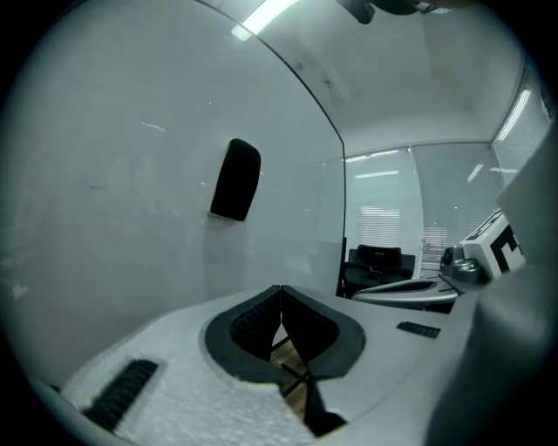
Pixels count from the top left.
Operator: Estimate the eraser's real width, not how big it looks in the image.
Robot: approximately 2.1 in
